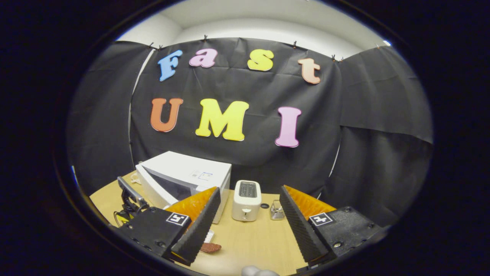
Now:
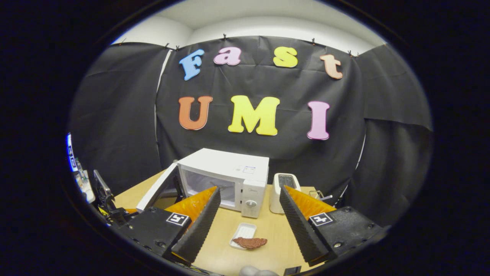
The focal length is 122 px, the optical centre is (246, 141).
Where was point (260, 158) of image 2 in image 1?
[221, 164]
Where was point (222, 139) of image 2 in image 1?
[190, 143]
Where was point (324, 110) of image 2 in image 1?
[295, 116]
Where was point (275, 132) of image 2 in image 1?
[241, 138]
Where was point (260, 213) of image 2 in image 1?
[221, 219]
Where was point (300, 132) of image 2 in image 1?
[268, 138]
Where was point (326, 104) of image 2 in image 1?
[297, 110]
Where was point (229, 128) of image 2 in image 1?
[197, 132]
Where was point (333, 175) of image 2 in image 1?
[304, 183]
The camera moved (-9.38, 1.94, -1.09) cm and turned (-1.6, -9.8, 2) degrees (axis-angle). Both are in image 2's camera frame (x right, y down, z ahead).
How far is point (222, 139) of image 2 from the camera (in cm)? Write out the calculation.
In image 1: (190, 143)
Lens distortion: small
Without the rotation = (190, 143) rotated by (1.6, 9.8, -2) degrees = (214, 141)
Parallax in x = 214 - 222 = -8 px, too small to triangulate
Depth by eye: about 91.6 cm
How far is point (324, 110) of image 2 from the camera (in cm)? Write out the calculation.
In image 1: (295, 116)
Lens distortion: too large to triangulate
Depth by eye: about 71.4 cm
